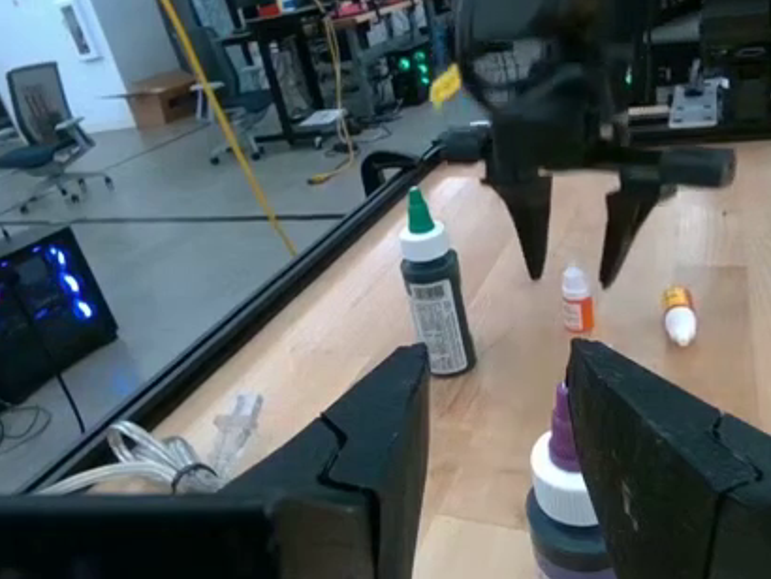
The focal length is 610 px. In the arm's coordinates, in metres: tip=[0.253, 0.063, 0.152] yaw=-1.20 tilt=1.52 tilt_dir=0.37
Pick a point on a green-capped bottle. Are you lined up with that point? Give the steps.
Green-capped bottle: pixel (433, 290)
Going straight down, the gripper lands: below the image
Offset right in the image ~ -0.029 m
Offset up in the image ~ 0.229 m
Image right, in the arm's axes = (cos(yaw), sin(yaw)) = (cos(-1.20), sin(-1.20)) = (0.362, -0.932)
Image up, in the arm's axes = (-sin(yaw), cos(yaw)) = (0.932, 0.362)
Move = offset right * image right + offset up * image up = -0.029 * (0.362, -0.932) + 0.229 * (0.932, 0.362) = (0.203, 0.110) m
Goal = tip + move = (0.253, 0.063) + (0.203, 0.110) = (0.456, 0.173) m
Distance to move = sqrt(0.203**2 + 0.110**2) = 0.231 m
Lined up (within 0.02 m)? 0.231 >= 0.02, so no
